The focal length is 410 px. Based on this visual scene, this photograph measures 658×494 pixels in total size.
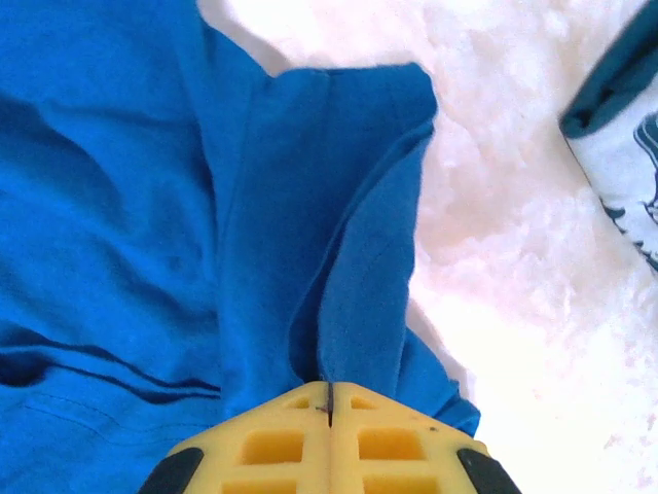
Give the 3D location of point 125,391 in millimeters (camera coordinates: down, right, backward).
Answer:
(52, -76, -150)

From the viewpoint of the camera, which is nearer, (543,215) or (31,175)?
(31,175)

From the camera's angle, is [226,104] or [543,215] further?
[543,215]

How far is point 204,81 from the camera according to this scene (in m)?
0.14

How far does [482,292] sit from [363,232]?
96mm

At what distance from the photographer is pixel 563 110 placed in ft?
0.74

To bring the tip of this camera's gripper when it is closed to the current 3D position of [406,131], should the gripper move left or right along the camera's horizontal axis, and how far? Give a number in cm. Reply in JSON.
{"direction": "right", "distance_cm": 3.4}

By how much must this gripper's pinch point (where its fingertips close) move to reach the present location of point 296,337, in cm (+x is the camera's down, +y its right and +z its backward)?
(-0.2, -1.3, -6.4)

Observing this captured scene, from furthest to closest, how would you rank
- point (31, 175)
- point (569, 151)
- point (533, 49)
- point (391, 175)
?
point (569, 151) > point (533, 49) > point (391, 175) > point (31, 175)

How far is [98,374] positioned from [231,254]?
69 mm

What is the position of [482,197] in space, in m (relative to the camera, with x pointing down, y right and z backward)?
(-0.029, 0.081, -0.214)

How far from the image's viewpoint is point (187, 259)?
0.15m

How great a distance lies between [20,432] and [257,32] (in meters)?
0.17

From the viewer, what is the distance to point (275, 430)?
7.1cm

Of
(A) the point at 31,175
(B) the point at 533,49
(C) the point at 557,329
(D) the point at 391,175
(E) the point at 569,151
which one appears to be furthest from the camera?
(C) the point at 557,329

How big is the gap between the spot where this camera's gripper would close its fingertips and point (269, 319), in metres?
0.07

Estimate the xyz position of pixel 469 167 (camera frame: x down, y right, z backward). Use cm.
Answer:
(-4.3, 7.2, -20.7)

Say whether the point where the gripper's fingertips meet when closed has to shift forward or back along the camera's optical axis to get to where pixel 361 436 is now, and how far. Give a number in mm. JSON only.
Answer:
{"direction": "back", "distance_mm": 23}

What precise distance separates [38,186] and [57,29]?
0.05 meters

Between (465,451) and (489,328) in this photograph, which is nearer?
(465,451)

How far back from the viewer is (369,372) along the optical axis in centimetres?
16.2

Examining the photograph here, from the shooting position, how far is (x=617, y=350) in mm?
284

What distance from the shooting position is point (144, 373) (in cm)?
15.5

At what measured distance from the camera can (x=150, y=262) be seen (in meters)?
0.15

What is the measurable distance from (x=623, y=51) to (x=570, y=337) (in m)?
0.17

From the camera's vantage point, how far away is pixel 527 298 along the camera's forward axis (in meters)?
0.24

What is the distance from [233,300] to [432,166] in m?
0.12
